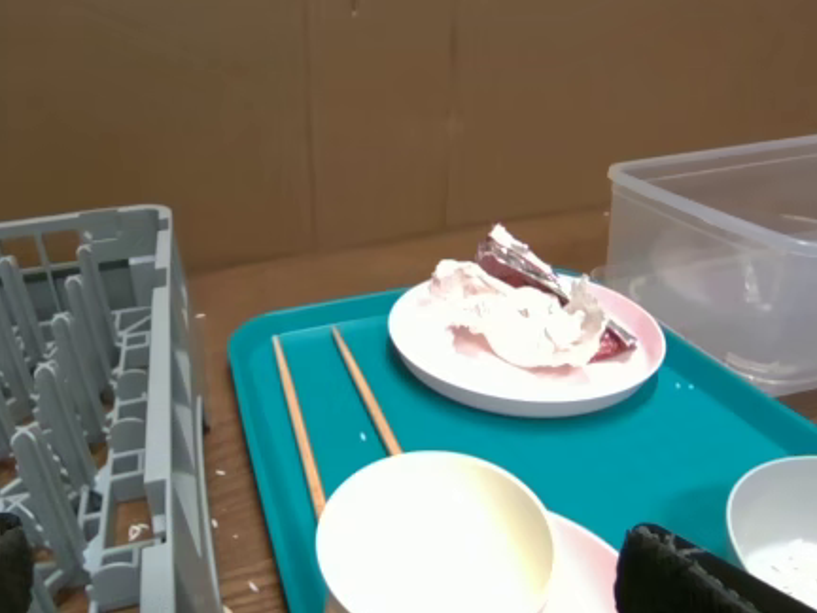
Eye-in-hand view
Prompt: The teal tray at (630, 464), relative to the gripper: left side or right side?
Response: right

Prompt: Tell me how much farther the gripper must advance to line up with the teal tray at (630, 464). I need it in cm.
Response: 20.1 centimetres

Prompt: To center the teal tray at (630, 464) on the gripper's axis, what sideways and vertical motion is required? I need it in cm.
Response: right: 16.9 centimetres, then down: 14.3 centimetres

